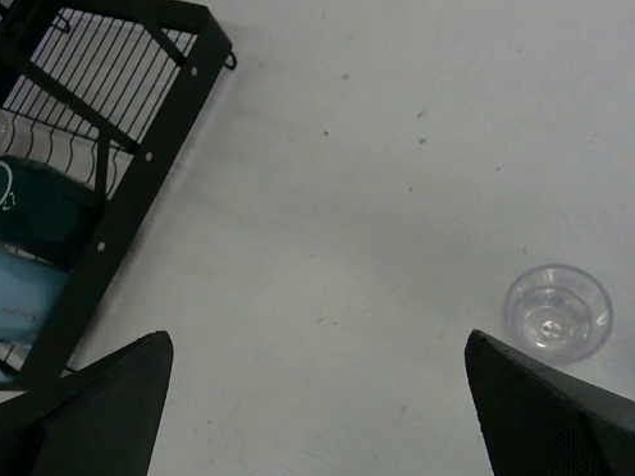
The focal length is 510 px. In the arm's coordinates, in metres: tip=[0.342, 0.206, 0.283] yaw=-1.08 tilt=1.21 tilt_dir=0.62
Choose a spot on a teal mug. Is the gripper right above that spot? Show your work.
Teal mug: at (22, 202)
Spot straight below the gripper: (426, 395)
Error right in the picture ≈ -0.295 m
Error up in the picture ≈ 0.146 m
Picture right, in the arm's axes = (cos(yaw), sin(yaw)) = (cos(-1.08), sin(-1.08)) = (0.471, -0.882)
Picture up, in the arm's axes = (-sin(yaw), cos(yaw)) = (0.882, 0.471)
Move = error right × picture right + error up × picture up = -0.295 × (0.471, -0.882) + 0.146 × (0.882, 0.471) = (-0.010, 0.329) m
Target = tip + move = (0.342, 0.206) + (-0.010, 0.329) = (0.332, 0.535) m
Length of the move = √((-0.010)² + 0.329²) = 0.329 m
Lined up (within 0.02 m)? 0.329 ≥ 0.02, so no
